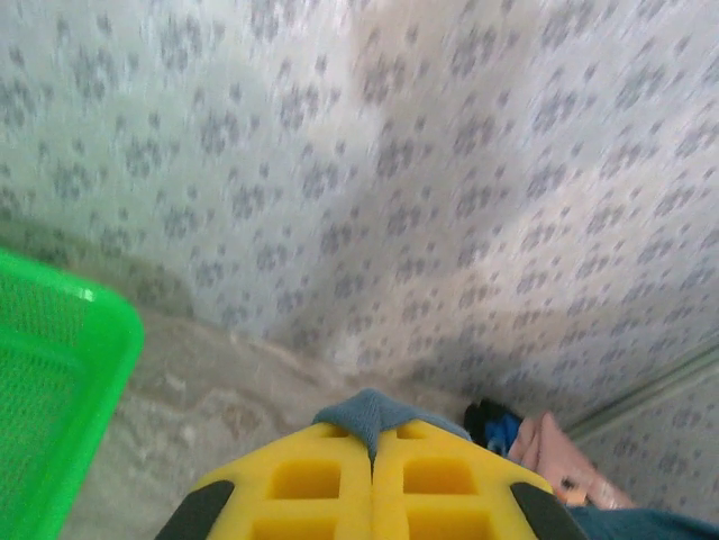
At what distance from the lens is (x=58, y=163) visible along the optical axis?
452 mm

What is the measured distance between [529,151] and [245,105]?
1.009 feet

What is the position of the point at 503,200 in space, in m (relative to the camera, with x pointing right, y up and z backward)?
(0.168, 0.085, -0.533)

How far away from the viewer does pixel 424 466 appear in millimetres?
71

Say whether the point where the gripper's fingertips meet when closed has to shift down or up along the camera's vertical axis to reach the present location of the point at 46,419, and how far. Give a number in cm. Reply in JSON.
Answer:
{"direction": "down", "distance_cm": 11.9}

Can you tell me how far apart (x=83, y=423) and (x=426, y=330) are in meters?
0.463

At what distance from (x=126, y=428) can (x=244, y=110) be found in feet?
1.219

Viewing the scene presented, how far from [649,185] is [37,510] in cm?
71.2

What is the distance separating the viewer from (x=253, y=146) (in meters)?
0.458

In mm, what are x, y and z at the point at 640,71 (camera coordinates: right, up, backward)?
(276, 199, -436)

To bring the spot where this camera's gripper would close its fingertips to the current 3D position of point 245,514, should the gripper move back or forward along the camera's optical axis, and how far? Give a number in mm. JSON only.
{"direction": "back", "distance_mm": 36}

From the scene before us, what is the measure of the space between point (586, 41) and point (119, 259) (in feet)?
1.872

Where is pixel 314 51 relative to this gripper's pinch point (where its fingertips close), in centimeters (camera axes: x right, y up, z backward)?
(-4.8, 23.4, -30.6)

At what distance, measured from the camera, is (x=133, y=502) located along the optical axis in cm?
45.0

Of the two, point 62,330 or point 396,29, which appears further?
point 62,330

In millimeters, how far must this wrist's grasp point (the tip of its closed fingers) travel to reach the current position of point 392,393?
688

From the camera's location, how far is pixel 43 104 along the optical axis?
411 millimetres

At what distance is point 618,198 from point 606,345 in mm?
336

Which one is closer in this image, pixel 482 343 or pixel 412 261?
pixel 412 261

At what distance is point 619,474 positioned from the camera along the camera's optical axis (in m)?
0.865

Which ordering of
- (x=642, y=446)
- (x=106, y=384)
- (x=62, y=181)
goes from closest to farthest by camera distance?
1. (x=106, y=384)
2. (x=62, y=181)
3. (x=642, y=446)

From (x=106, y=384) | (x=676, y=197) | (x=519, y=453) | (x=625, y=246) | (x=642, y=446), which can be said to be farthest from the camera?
(x=642, y=446)

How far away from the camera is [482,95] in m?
0.440

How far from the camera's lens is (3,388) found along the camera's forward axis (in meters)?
0.448

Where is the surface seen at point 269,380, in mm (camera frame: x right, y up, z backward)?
(-139, -159, -638)

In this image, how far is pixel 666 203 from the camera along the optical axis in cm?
55.7

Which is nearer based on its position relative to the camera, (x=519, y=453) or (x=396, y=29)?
(x=396, y=29)
